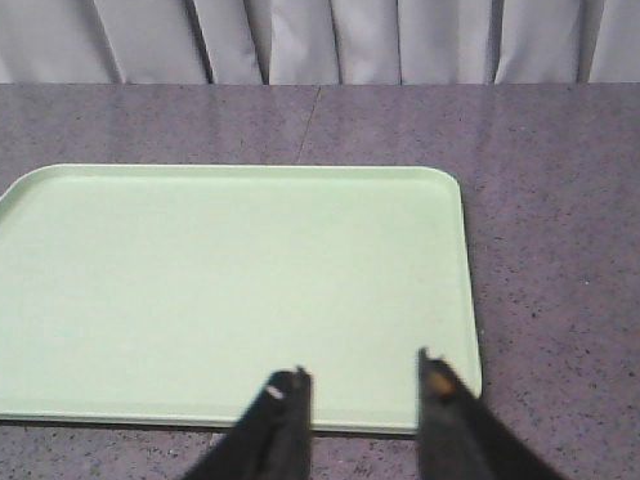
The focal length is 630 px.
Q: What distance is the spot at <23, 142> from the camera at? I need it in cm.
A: 65.5 centimeters
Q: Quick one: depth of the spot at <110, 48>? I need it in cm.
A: 74.3 centimeters
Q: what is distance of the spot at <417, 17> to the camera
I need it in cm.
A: 67.5 centimeters
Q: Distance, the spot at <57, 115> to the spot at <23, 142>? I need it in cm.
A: 6.3 centimeters
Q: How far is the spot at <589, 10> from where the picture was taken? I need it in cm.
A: 65.2 centimeters
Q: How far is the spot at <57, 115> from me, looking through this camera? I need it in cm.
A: 70.4 centimeters
